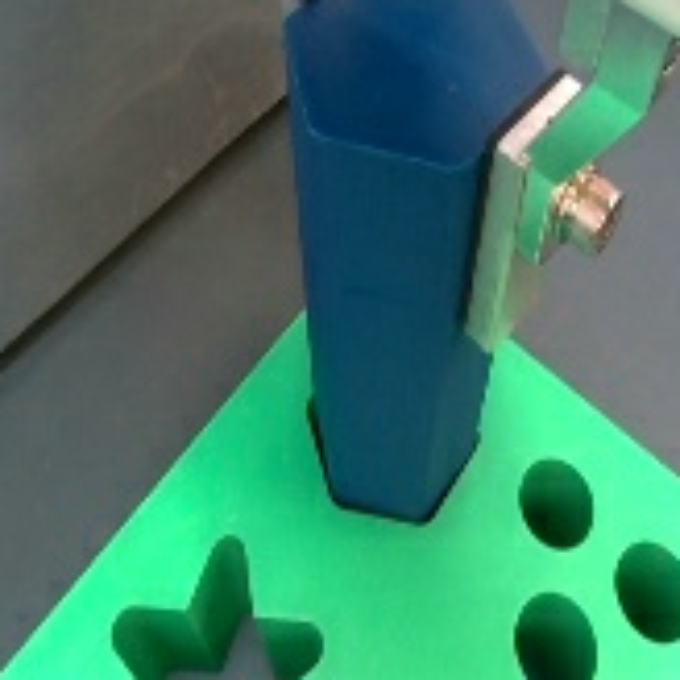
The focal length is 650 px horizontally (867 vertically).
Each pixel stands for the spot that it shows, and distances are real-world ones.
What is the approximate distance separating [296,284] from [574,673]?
167mm

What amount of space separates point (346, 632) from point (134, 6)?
0.23 meters

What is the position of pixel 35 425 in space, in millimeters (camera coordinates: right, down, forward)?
(-121, 26, 263)

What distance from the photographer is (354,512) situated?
0.585 ft

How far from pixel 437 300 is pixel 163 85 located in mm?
222

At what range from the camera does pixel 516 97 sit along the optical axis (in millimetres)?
114

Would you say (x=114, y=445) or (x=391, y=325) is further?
(x=114, y=445)

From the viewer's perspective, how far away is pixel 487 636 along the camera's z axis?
0.550ft

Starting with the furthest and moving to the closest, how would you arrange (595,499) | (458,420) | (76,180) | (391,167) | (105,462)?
(76,180) → (105,462) → (595,499) → (458,420) → (391,167)

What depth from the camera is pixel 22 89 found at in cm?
27.2

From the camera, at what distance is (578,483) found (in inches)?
7.60

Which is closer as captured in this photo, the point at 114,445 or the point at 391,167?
the point at 391,167

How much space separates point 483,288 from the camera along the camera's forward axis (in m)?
0.12

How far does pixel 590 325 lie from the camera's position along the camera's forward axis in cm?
27.6

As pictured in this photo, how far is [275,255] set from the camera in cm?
29.8

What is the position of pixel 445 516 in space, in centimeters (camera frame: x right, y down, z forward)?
(2.9, 3.7, 17.8)

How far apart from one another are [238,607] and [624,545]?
12.0 cm

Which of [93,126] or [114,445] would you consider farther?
[93,126]

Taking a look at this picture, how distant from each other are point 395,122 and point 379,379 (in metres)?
0.05

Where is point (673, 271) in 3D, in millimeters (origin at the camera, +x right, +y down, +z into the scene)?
(152, -23, 288)

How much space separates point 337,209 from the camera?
0.379 ft

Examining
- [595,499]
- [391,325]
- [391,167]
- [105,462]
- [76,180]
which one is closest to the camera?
[391,167]
